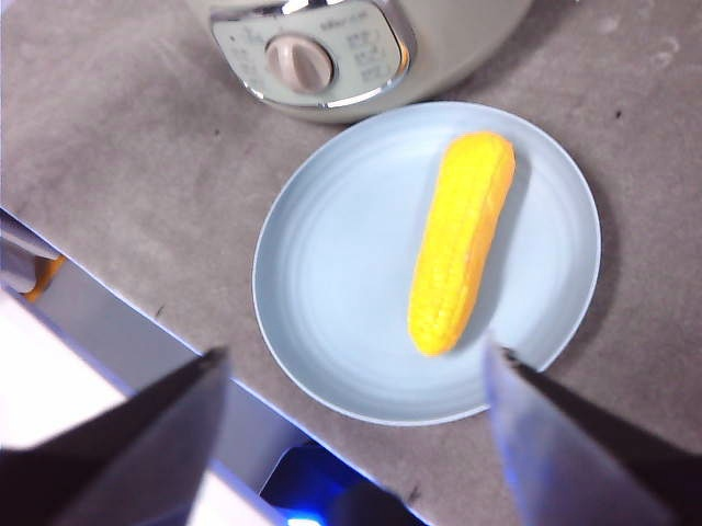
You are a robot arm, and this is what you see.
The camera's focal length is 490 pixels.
Q1. Taking depth into account, what's the distance between the surface at (573, 397) and the surface at (570, 272)? Roughly is fine. Write numbers in words.
A1. seventeen centimetres

Q2. What's the distance between the surface at (674, 449) and the surface at (89, 153)? Roughly is fine. Write numbers in words.
A2. fifty-one centimetres

Q3. how far the surface at (642, 57) from the surface at (343, 441)
Roughly is fine. Write numbers in words.
A3. twenty-nine centimetres

Q4. distance camera the surface at (89, 153)
Roughly is fine. Write numbers in words.
A4. forty-six centimetres

Q5. Taking the surface at (570, 272) as the closer one, how much farther is the surface at (564, 32)? Roughly is fine. Write numbers in words.
A5. eight centimetres

